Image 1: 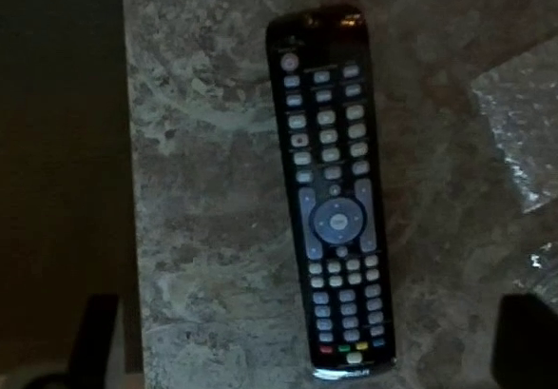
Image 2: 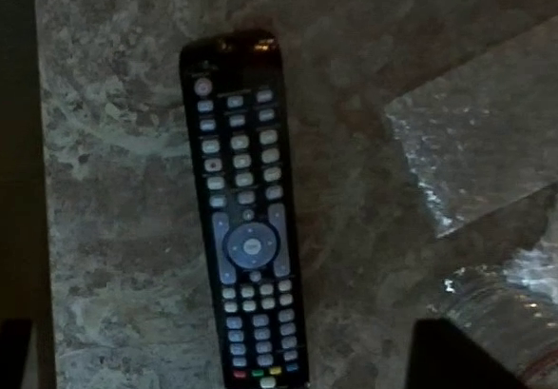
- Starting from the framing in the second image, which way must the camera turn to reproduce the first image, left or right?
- Left.
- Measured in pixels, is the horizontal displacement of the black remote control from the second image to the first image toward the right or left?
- Right.
